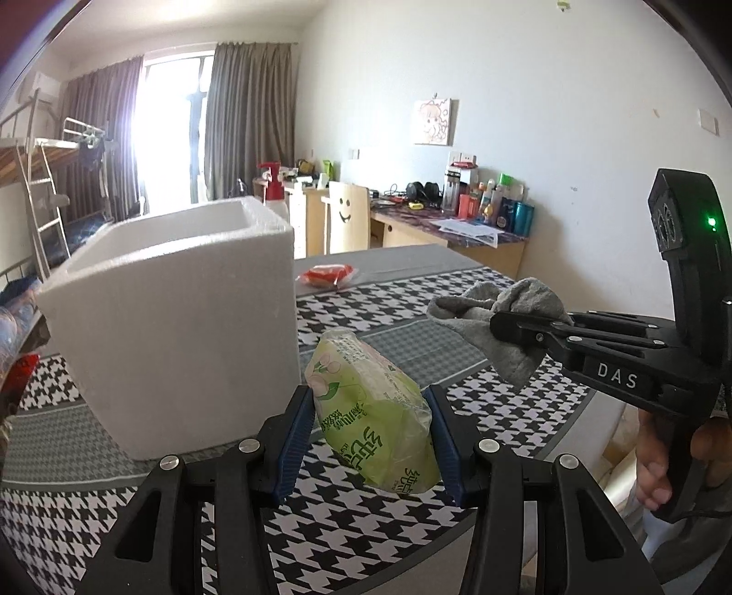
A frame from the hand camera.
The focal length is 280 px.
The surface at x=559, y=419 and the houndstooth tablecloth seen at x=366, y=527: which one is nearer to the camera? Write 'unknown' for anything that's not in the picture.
houndstooth tablecloth seen at x=366, y=527

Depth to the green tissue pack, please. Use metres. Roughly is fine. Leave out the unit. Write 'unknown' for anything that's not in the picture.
0.10

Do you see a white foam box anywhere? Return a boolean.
true

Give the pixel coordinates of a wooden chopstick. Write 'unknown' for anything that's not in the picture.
unknown

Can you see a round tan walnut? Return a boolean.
false

